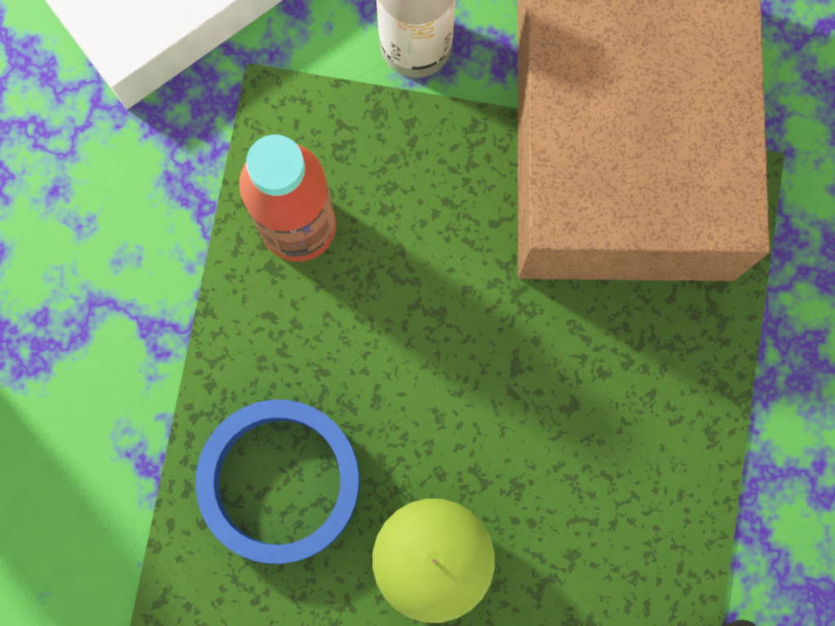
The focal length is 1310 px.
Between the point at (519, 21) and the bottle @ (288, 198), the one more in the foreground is the bottle @ (288, 198).
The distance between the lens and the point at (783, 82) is 34 inches.
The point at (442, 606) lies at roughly 29 inches from the camera.
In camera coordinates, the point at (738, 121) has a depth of 30 inches.
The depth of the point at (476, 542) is 29 inches.
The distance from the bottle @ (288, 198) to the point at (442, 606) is 10 inches.
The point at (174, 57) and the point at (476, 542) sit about 14 inches from each other.
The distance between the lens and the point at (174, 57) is 33 inches.
